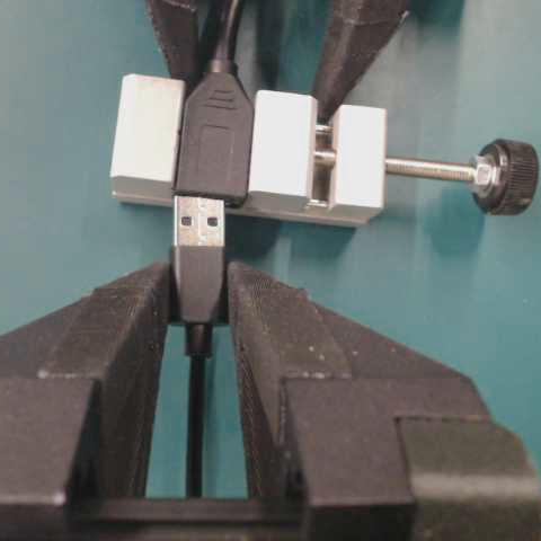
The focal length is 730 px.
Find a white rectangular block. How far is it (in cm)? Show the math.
Position in the image: (356, 197)
Edge pixels: (355, 219), (361, 107)
Size in the image = √((361 − 355)² + (219 − 107)²) = 112 px
True size ≈ 2.6 cm
Depth = focal length × true size ÷ size in the image = 730 × 2.6 ÷ 112 = 16.9 cm
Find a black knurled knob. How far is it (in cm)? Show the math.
Position in the image: (508, 196)
Edge pixels: (500, 215), (514, 140)
Size in the image = √((514 − 500)² + (215 − 140)²) = 76 px
True size ≈ 1.7 cm
Depth = focal length × true size ÷ size in the image = 730 × 1.7 ÷ 76 = 16.3 cm
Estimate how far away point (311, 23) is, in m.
0.193
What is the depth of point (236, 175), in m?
0.161
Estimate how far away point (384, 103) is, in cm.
19.2
